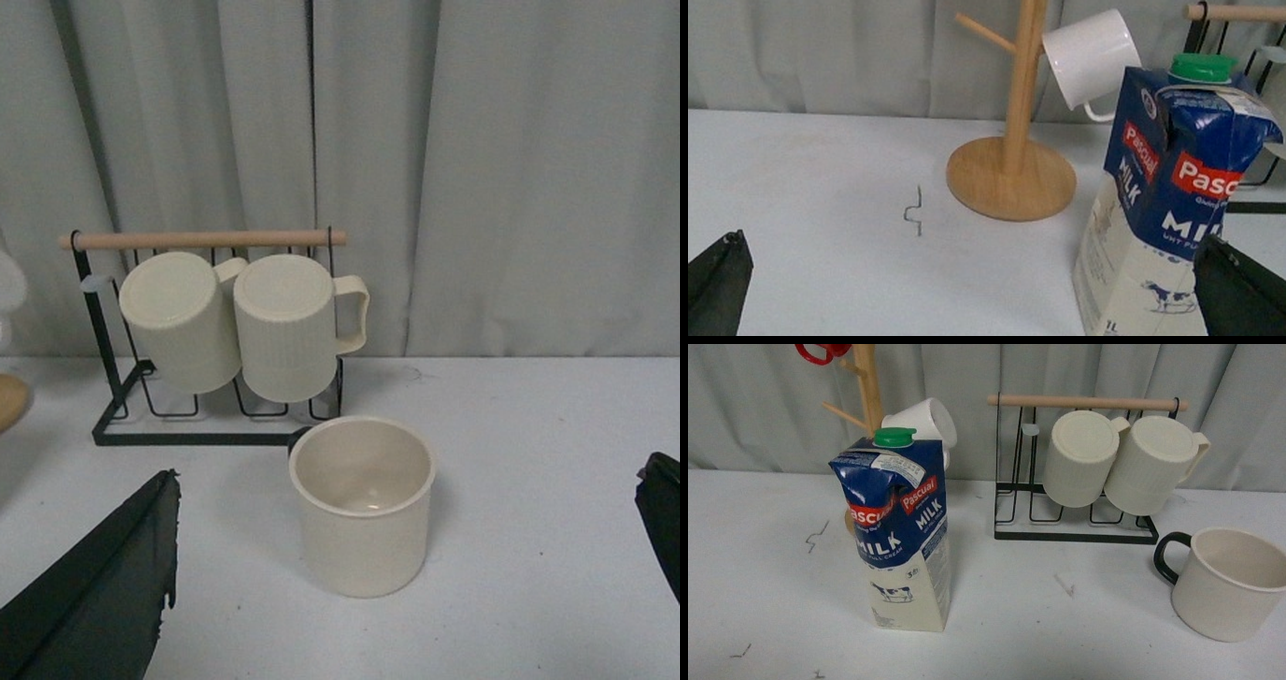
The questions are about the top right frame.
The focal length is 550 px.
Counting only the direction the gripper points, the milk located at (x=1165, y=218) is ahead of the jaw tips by 6 inches.
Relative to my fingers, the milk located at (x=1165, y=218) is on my right.
